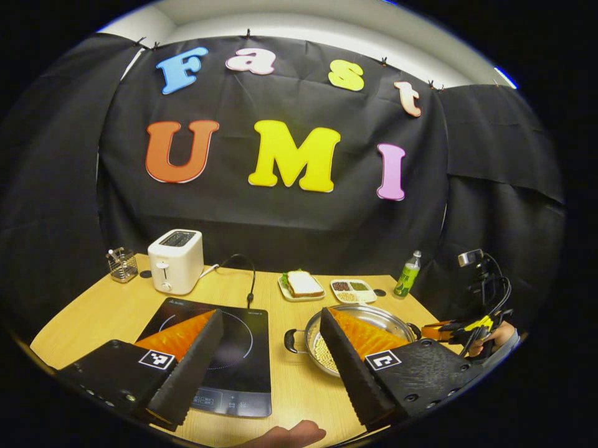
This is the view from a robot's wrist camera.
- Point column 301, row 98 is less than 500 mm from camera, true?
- no
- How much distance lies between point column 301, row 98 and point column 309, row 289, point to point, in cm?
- about 84.6 cm
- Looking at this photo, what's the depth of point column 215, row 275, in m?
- about 0.654 m
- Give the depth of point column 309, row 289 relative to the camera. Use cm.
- about 61.0 cm
